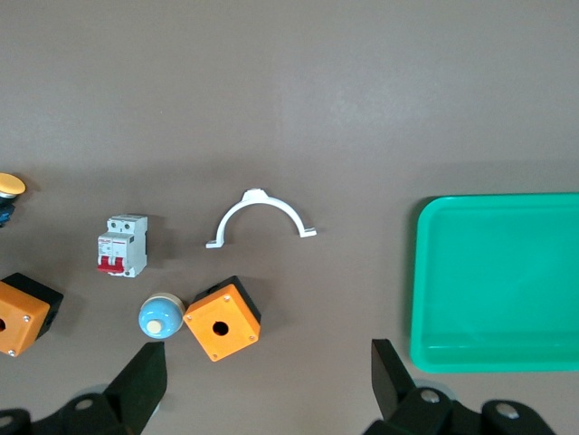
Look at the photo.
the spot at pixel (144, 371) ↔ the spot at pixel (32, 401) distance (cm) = 61.7
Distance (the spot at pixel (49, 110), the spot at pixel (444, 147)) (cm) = 52.5
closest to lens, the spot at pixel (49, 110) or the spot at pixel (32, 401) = spot at pixel (49, 110)
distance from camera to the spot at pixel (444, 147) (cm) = 46.5
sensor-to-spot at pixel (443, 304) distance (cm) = 51.8
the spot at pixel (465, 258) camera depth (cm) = 50.1
